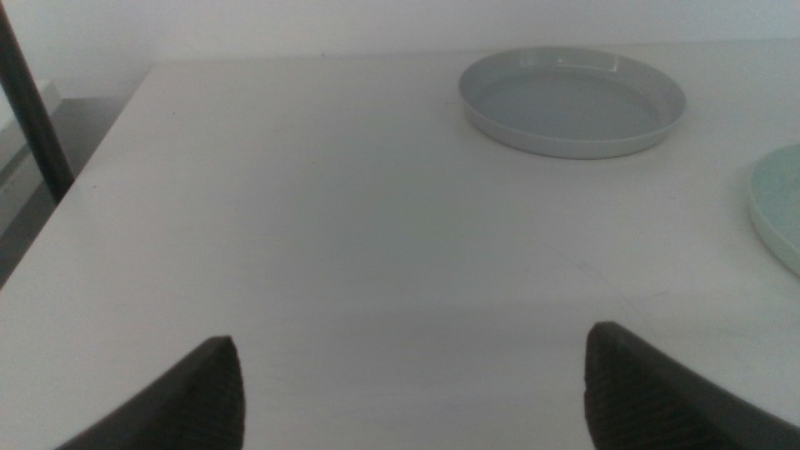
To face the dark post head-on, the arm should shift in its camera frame up.
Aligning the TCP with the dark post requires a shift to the left.
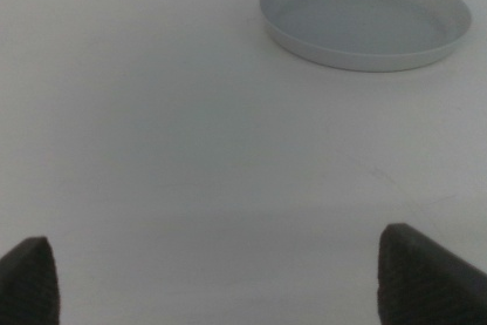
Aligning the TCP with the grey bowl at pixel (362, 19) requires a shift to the right.
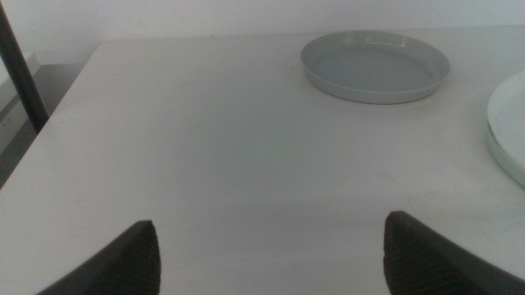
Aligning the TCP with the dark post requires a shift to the left.
